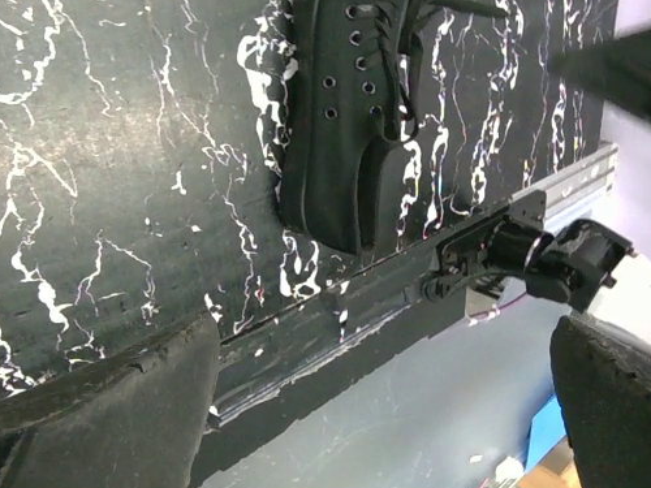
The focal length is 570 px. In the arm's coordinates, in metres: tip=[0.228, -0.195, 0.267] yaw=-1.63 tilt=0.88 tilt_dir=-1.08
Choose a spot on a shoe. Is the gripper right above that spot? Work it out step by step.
Shoe: at (365, 12)
Where the gripper would land: (55, 131)
Error right in the picture ≈ 0.184 m
Error up in the picture ≈ 0.053 m
Picture right, in the arm's axes = (cos(yaw), sin(yaw)) = (cos(-1.63), sin(-1.63)) = (-0.059, -0.998)
Picture up, in the arm's axes = (-sin(yaw), cos(yaw)) = (0.998, -0.059)
Move = error right * picture right + error up * picture up = 0.184 * (-0.059, -0.998) + 0.053 * (0.998, -0.059) = (0.042, -0.187) m
New position = tip + move = (0.228, -0.195) + (0.042, -0.187) = (0.270, -0.382) m
Length of the move = sqrt(0.042^2 + (-0.187)^2) = 0.192 m
Lined up (within 0.02 m)? 0.192 >= 0.02, so no
